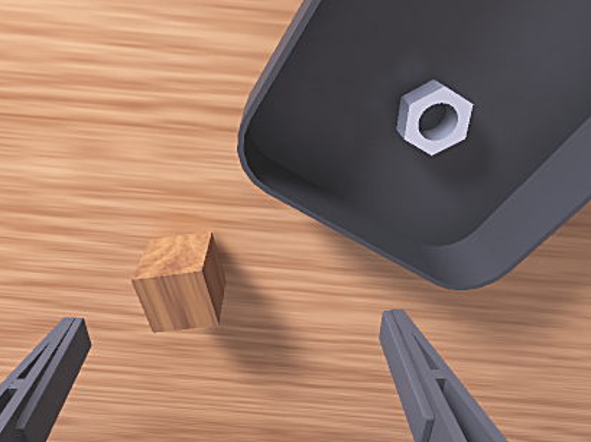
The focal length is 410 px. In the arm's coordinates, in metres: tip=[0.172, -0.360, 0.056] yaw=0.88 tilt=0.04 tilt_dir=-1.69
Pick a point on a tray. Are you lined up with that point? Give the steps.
Tray: pixel (487, 10)
Spot straight below the gripper: (251, 179)
Offset right in the image ≈ 0.097 m
Offset up in the image ≈ 0.075 m
Image right, in the arm's axes = (cos(yaw), sin(yaw)) = (cos(0.88), sin(0.88)) = (0.637, 0.771)
Image up, in the arm's axes = (-sin(yaw), cos(yaw)) = (-0.771, 0.637)
Move = offset right * image right + offset up * image up = 0.097 * (0.637, 0.771) + 0.075 * (-0.771, 0.637) = (0.004, 0.123) m
New position = tip + move = (0.172, -0.360) + (0.004, 0.123) = (0.176, -0.237) m
Length of the move = sqrt(0.004^2 + 0.123^2) = 0.123 m
Lined up (within 0.02 m)? 0.123 >= 0.02, so no
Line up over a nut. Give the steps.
Nut: pixel (447, 127)
Spot straight below the gripper: (251, 179)
Offset right in the image ≈ 0.087 m
Offset up in the image ≈ 0.029 m
Image right, in the arm's axes = (cos(yaw), sin(yaw)) = (cos(0.88), sin(0.88)) = (0.637, 0.771)
Image up, in the arm's axes = (-sin(yaw), cos(yaw)) = (-0.771, 0.637)
Move = offset right * image right + offset up * image up = 0.087 * (0.637, 0.771) + 0.029 * (-0.771, 0.637) = (0.033, 0.086) m
New position = tip + move = (0.172, -0.360) + (0.033, 0.086) = (0.205, -0.274) m
Length of the move = sqrt(0.033^2 + 0.086^2) = 0.092 m
Lined up already (within 0.02 m)? 0.092 >= 0.02, so no
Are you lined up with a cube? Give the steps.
Cube: pixel (181, 282)
Spot straight below the gripper: (251, 179)
Offset right in the image ≈ -0.033 m
Offset up in the image ≈ -0.037 m
Image right, in the arm's axes = (cos(yaw), sin(yaw)) = (cos(0.88), sin(0.88)) = (0.637, 0.771)
Image up, in the arm's axes = (-sin(yaw), cos(yaw)) = (-0.771, 0.637)
Move = offset right * image right + offset up * image up = -0.033 * (0.637, 0.771) + (-0.037) * (-0.771, 0.637) = (0.008, -0.049) m
New position = tip + move = (0.172, -0.360) + (0.008, -0.049) = (0.180, -0.409) m
Length of the move = sqrt(0.008^2 + (-0.049)^2) = 0.050 m
Lined up (within 0.02 m)? 0.050 >= 0.02, so no
